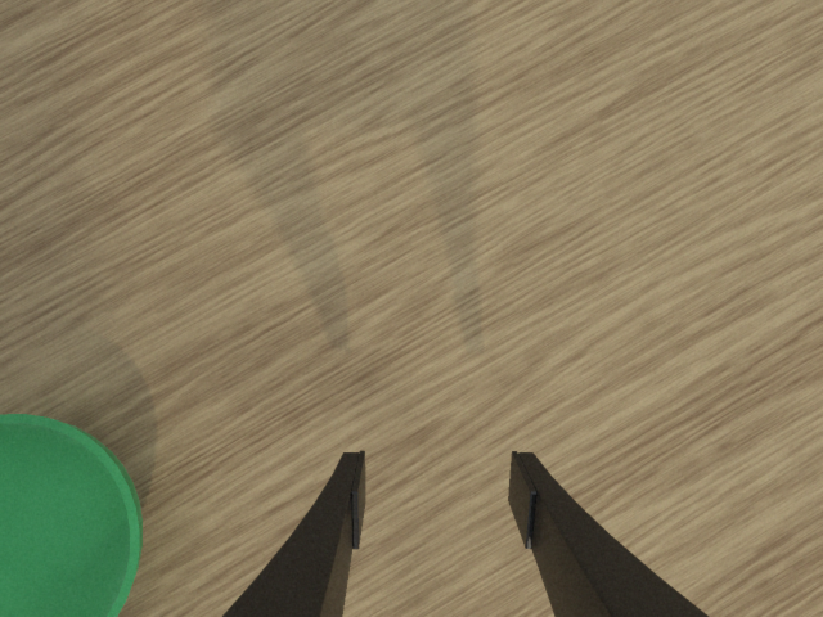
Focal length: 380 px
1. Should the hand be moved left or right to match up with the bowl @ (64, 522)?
Looks like left.
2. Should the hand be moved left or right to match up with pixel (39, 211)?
Looks like left.
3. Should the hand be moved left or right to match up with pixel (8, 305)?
Looks like left.
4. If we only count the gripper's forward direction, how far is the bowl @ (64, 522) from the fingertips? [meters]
Approximately 0.019 m.
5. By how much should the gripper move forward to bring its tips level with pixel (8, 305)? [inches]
Something like 1.8 in.
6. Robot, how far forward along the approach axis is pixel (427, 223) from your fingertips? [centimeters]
5.3 cm or so.
